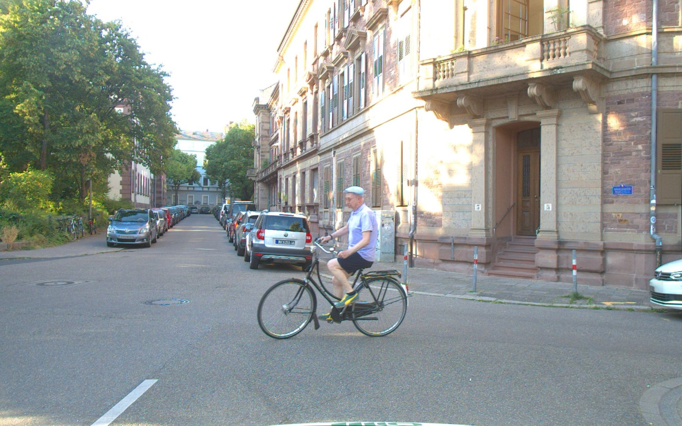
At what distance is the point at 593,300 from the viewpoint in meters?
11.3

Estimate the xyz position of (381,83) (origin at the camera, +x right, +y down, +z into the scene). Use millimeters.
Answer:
(1260, -4365, 20894)

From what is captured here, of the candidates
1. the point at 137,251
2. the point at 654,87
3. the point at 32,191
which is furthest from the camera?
the point at 32,191

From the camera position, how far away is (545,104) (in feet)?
45.7

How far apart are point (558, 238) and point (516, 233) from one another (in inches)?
97.1

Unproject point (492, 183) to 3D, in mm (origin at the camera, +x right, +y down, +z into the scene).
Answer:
(3938, -669, 15436)

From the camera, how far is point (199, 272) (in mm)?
14722

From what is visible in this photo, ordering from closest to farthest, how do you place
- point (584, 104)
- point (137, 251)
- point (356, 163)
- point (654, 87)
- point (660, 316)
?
1. point (660, 316)
2. point (654, 87)
3. point (584, 104)
4. point (137, 251)
5. point (356, 163)

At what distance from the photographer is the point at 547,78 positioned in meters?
13.5

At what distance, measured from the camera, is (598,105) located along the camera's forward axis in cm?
1337

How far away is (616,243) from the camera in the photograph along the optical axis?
13179 mm

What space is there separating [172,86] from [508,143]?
23.5 meters

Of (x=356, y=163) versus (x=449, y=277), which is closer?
(x=449, y=277)

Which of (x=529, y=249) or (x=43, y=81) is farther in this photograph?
(x=43, y=81)

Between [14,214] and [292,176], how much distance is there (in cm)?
1977

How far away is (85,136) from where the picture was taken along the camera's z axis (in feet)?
92.3

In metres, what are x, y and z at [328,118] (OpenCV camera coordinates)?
(-0.97, -4.55, 29.88)

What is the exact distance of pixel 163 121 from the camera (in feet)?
108

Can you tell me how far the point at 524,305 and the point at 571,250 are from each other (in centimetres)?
370

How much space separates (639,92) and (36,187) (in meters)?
25.1

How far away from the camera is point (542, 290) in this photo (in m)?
12.4

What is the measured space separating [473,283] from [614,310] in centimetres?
363

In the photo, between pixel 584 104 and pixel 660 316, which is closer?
pixel 660 316
